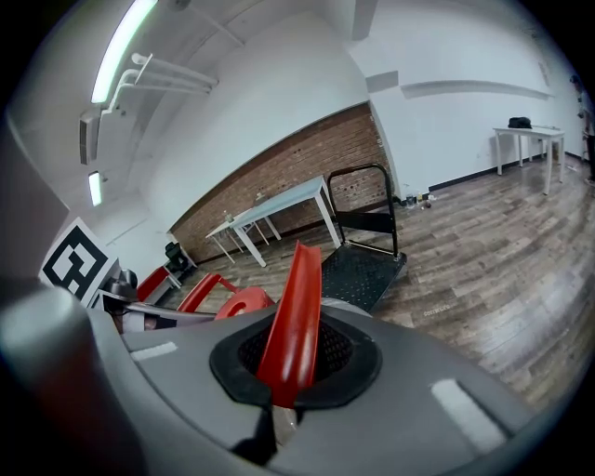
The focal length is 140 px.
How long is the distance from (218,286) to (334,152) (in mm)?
2620

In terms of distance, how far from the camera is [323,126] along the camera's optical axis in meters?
1.502

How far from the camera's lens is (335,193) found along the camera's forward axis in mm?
1920

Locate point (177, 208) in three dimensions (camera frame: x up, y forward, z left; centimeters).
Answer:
(60.4, 259.3, 288.7)

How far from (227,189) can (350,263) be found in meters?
2.303

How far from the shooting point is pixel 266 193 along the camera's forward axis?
2.138m

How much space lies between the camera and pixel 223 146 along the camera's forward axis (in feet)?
5.760

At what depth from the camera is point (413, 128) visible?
43.65 inches

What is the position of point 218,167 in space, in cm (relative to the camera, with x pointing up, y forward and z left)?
(108.8, 194.7, 133.1)

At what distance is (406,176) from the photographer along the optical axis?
4.559 feet

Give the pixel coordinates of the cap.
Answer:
[244,302]

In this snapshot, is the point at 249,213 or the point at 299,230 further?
the point at 299,230

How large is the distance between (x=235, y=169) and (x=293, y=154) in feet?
3.024

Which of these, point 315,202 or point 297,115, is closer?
point 297,115

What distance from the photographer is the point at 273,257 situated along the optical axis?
2047 mm

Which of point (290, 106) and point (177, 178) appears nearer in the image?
point (290, 106)

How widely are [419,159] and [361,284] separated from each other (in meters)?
1.685

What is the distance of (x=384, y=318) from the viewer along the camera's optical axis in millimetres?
715
